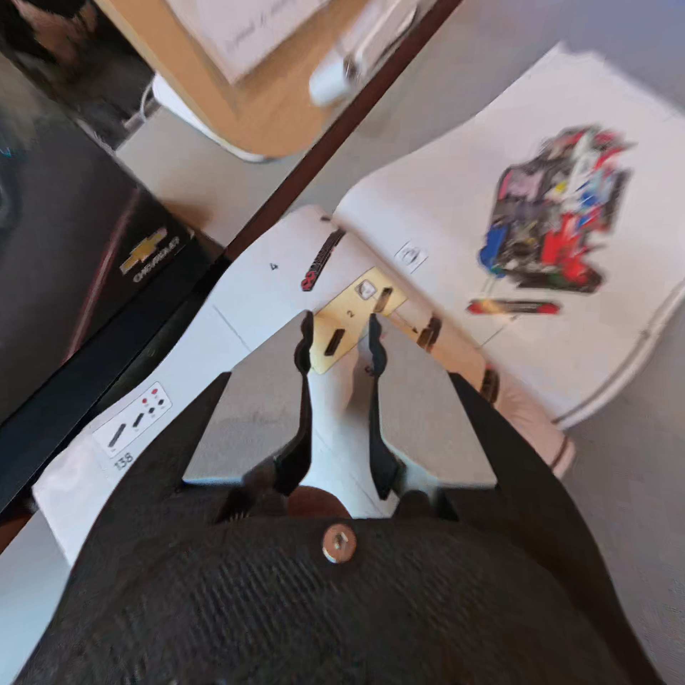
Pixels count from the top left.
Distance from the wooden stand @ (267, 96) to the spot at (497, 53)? About 233 mm.
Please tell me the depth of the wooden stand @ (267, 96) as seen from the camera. Roughly 151 mm.
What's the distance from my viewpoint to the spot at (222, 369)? Estimated at 182 mm.
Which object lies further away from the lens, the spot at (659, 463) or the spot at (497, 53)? That would be the spot at (497, 53).
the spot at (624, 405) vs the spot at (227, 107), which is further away Farther: the spot at (624, 405)
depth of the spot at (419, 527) It's 52 mm away.
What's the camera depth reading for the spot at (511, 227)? Roughly 190 mm from the viewpoint.
